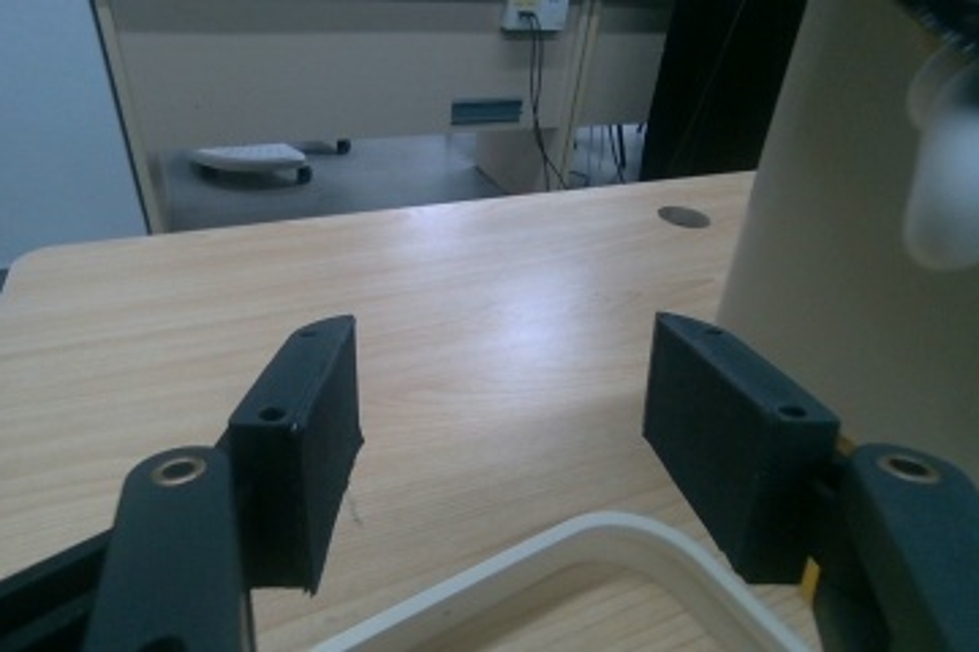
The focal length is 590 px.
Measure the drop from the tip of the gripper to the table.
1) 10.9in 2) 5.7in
2)
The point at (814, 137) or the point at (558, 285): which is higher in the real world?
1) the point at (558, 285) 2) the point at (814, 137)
2)
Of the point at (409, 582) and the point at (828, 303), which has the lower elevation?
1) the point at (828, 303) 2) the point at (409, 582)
2)
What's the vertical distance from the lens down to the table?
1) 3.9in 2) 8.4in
2)
